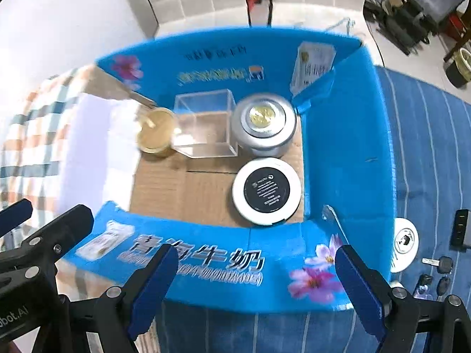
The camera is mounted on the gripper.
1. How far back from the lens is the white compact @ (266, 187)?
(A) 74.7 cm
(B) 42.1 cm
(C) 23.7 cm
(C) 23.7 cm
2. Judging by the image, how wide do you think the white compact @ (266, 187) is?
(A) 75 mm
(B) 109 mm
(A) 75 mm
